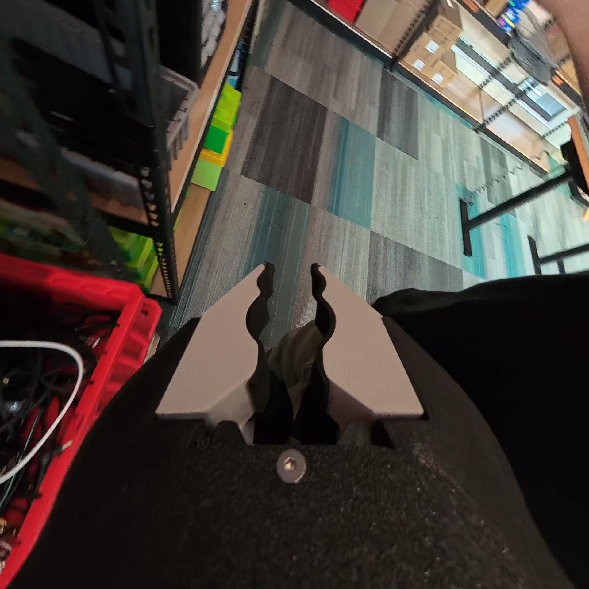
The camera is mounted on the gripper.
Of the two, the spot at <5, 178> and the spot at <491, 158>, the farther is the spot at <491, 158>.
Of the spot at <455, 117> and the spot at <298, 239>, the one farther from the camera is the spot at <455, 117>.
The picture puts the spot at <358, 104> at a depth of 2.04 metres.
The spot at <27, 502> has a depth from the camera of 0.24 metres.
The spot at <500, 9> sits 1.90 metres from the camera.
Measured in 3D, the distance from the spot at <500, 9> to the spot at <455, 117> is 0.83 metres.
